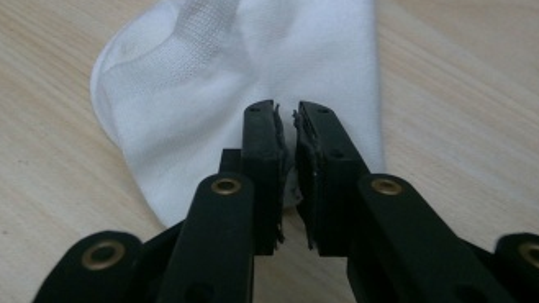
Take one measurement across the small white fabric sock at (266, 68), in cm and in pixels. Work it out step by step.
True span ≈ 9.3 cm
Edge pixels: (96, 111), (374, 41)
Span in pixels = sqrt((374 - 96)^2 + (111 - 41)^2) = 287 px
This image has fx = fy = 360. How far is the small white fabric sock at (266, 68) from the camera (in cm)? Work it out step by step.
Distance from the camera = focal length * true span / span in pixels = 360 * 9.3 / 287 = 11.7 cm
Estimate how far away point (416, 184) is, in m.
0.113
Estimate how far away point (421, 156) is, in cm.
11.6
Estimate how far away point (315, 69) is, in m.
0.105
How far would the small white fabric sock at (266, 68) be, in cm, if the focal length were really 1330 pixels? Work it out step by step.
Distance from the camera = focal length * true span / span in pixels = 1330 * 9.3 / 287 = 43.1 cm
